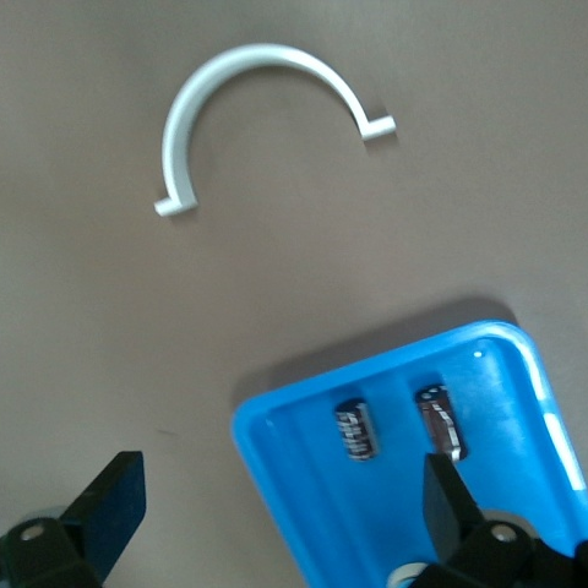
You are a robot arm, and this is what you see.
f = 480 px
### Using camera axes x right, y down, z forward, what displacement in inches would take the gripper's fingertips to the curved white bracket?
(-2.0, -9.3, 7.2)

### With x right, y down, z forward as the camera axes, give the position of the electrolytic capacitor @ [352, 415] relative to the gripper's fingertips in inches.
(1.7, 1.4, 9.2)

